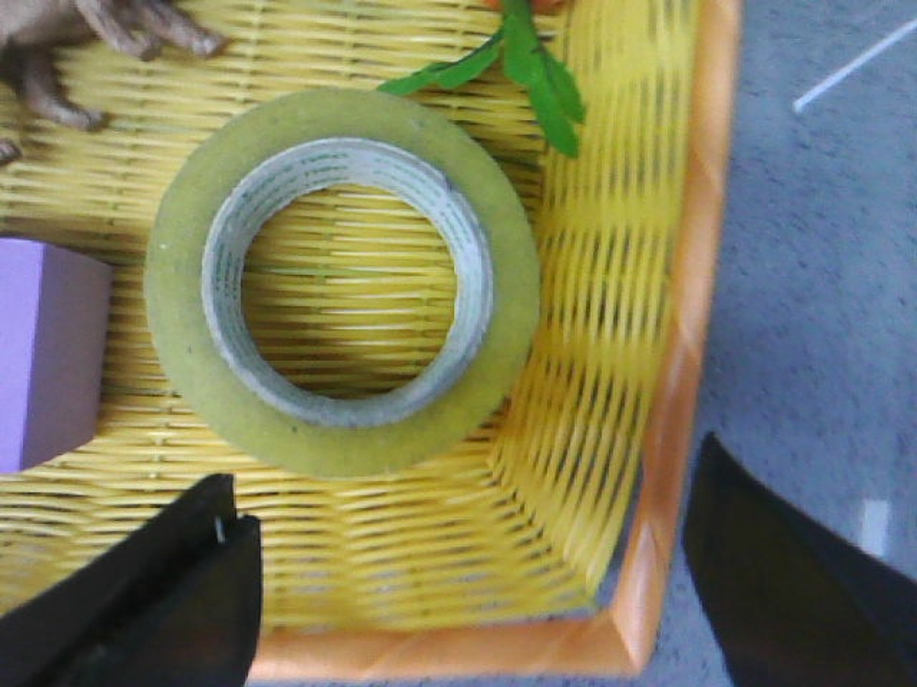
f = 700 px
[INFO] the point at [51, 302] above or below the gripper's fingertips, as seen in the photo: above
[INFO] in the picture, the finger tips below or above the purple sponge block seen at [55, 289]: below
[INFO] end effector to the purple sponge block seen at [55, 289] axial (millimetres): 88
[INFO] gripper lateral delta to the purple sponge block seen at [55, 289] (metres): left 0.11
